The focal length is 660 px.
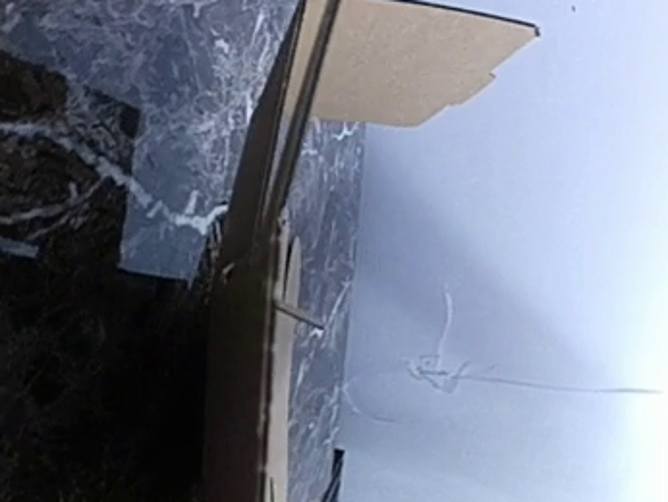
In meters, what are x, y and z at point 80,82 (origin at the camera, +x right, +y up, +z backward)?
(-0.066, 0.045, -0.162)

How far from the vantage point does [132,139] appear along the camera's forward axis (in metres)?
0.20

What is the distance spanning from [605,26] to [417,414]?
50.6 cm

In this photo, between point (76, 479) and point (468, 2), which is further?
point (468, 2)

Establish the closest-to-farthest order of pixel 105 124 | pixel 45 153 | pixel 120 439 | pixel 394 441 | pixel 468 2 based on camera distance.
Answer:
pixel 45 153 < pixel 105 124 < pixel 120 439 < pixel 468 2 < pixel 394 441

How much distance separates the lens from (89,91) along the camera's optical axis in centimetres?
16.7

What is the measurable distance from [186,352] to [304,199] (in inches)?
7.70

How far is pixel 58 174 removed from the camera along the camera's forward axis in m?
0.16

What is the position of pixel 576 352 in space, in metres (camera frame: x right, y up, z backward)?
(0.286, -0.118, -0.741)

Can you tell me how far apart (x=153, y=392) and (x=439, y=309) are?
0.56m

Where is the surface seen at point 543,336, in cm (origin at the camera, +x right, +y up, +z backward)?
(24.6, -10.0, -74.6)

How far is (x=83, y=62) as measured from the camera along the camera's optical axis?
16.3cm

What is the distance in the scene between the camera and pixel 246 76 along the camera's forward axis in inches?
11.52

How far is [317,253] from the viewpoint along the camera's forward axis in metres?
0.50

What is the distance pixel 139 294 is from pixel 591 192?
0.63 meters

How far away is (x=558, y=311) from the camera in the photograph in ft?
2.43

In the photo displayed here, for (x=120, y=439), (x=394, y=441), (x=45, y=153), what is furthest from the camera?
(x=394, y=441)

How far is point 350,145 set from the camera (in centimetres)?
59.8

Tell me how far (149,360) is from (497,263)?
1.906 feet

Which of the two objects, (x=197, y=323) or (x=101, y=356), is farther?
(x=197, y=323)

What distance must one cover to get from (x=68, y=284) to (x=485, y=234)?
0.63 meters

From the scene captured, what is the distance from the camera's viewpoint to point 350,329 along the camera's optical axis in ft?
2.58
